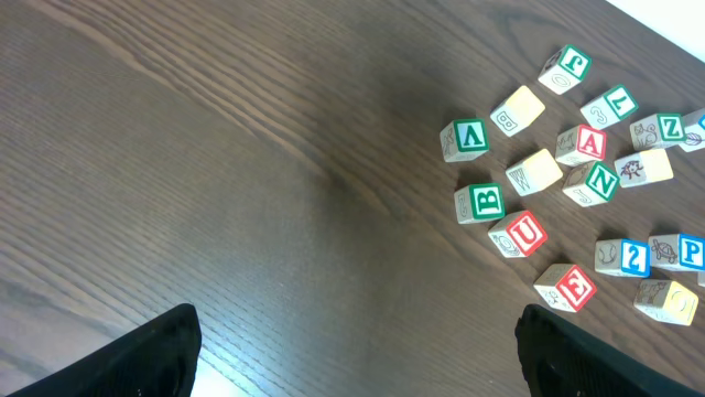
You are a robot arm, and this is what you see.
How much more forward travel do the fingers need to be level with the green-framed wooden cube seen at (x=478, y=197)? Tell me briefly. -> About 8 inches, forward only.
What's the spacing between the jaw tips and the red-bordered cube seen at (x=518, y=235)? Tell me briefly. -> approx 10 inches
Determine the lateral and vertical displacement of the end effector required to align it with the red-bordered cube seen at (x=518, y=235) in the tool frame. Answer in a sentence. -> Aligning the claw with the red-bordered cube seen at (x=518, y=235) in the gripper's frame takes 6 inches to the right and 4 inches down.
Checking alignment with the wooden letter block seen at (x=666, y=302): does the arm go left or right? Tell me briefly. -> Right!
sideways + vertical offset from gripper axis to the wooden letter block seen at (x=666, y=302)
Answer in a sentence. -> Move the gripper 11 inches to the right and 6 inches down.
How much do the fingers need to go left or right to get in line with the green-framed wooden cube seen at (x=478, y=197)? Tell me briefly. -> 4 inches to the right, roughly.
